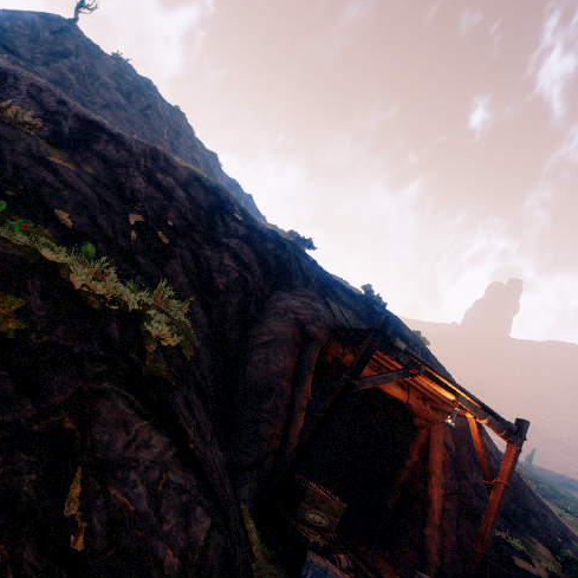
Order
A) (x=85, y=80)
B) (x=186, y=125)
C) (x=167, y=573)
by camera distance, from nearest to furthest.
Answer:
1. (x=167, y=573)
2. (x=85, y=80)
3. (x=186, y=125)

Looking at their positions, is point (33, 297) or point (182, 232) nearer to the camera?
point (33, 297)

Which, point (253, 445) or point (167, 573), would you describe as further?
point (253, 445)

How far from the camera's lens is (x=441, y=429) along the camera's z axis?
36.7ft

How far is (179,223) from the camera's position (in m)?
10.3

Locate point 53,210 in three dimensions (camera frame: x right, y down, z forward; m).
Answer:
(-4.35, -1.43, 6.71)

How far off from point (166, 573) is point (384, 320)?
656 cm

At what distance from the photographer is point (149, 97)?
34153 millimetres

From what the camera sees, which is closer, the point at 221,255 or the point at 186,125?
the point at 221,255

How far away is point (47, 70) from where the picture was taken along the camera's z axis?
2590 cm

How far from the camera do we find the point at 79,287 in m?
3.72

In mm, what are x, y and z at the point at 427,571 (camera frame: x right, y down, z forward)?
(3251, 6730, 8932)

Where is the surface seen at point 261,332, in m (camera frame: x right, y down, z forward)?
(-0.72, 1.12, 9.43)

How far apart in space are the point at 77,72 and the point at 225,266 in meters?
28.8

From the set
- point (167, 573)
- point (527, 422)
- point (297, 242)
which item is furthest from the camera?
point (297, 242)

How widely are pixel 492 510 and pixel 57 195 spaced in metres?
11.8

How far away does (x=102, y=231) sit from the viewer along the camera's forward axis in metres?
7.28

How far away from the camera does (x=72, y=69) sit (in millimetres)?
28509

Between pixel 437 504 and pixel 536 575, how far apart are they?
2790mm

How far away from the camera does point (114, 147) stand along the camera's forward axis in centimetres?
1149

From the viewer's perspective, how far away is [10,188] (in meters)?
6.40

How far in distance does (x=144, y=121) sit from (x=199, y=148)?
6656 millimetres

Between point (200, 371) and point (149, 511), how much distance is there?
279cm
